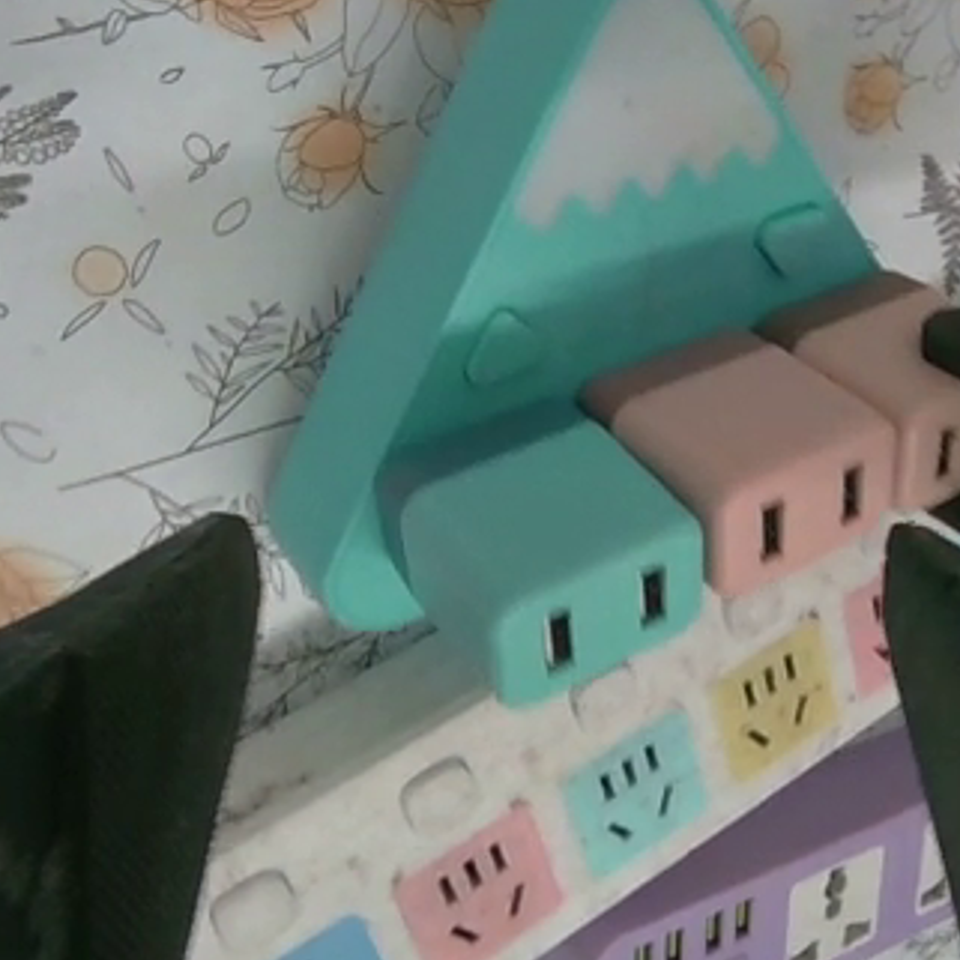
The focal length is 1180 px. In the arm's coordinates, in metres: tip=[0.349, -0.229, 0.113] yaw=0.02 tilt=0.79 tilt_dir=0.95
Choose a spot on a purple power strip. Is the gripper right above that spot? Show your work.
Purple power strip: at (823, 877)
Going straight down, the gripper lands at: (376, 418)
Gap right in the picture ~ 0.126 m
Gap up in the picture ~ -0.153 m
Picture right, in the arm's axes = (cos(yaw), sin(yaw)) = (cos(0.02), sin(0.02)) = (1.000, 0.020)
Picture up, in the arm's axes = (-sin(yaw), cos(yaw)) = (-0.020, 1.000)
Move = gap right * picture right + gap up * picture up = 0.126 * (1.000, 0.020) + (-0.153) * (-0.020, 1.000) = (0.129, -0.150) m
Goal = tip + move = (0.349, -0.229) + (0.129, -0.150) = (0.478, -0.379) m
Length of the move = sqrt(0.129**2 + (-0.150)**2) = 0.198 m
Lined up (within 0.02 m)? 0.198 >= 0.02, so no
